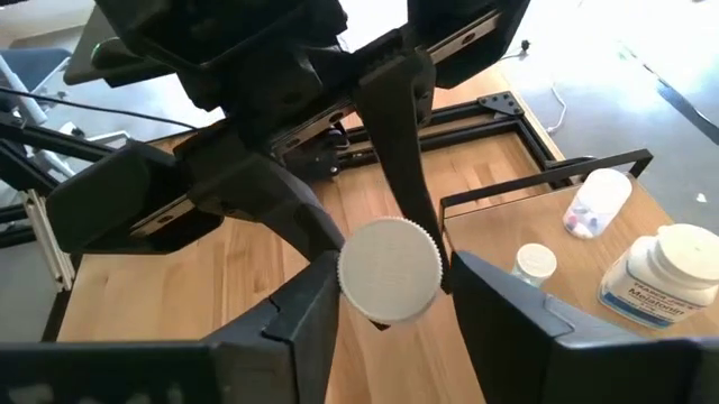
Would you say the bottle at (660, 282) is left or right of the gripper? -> right
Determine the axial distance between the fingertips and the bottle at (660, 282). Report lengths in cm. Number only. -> 10.2
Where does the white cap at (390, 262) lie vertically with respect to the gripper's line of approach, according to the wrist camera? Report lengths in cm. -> 0.6 up
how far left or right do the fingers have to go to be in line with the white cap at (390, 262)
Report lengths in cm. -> 0.4 to the left
